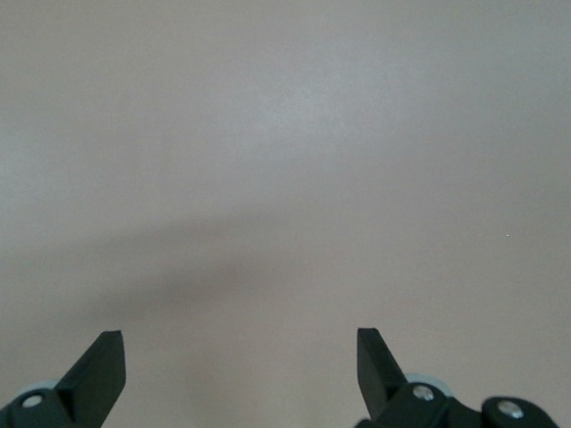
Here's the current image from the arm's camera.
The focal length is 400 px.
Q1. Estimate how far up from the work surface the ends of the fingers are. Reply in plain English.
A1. I'd estimate 47.2 cm.

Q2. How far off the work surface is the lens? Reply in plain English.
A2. It's 63.0 cm up.

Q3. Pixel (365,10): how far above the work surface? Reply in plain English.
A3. It's 0.0 cm up.

